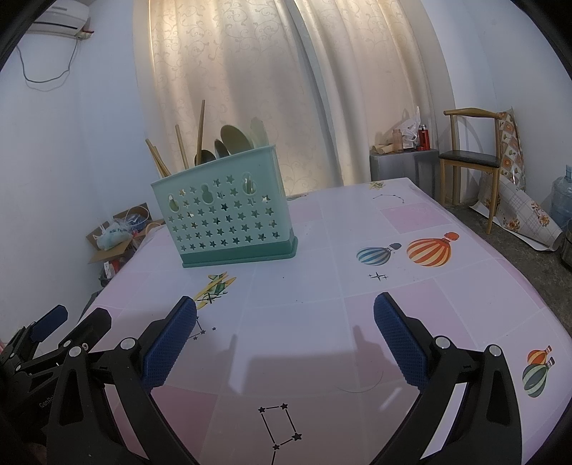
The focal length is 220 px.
Can you see whether pixel (121,202) or pixel (180,396) is farther from the camera?
Pixel (121,202).
Can you see whether pixel (243,302) or pixel (250,118) is farther from the camera?
Pixel (250,118).
Can you see whether pixel (259,108) or pixel (188,328) is farther from the camera?
Pixel (259,108).
Checking: how far is pixel (240,421) from my camera right now? Round it.
Approximately 11 cm.
